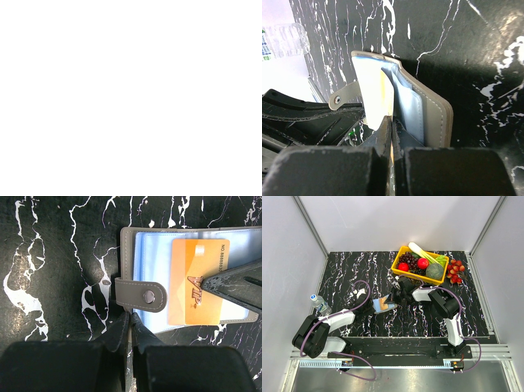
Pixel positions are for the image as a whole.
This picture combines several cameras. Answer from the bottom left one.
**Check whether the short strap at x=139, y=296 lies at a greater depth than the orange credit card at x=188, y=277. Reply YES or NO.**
NO.

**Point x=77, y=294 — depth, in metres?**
0.13m.

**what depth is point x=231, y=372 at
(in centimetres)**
3cm.

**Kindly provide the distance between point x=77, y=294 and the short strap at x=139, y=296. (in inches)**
2in.

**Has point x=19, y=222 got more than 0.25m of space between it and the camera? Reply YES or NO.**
NO.

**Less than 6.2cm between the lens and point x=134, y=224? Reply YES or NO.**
NO.

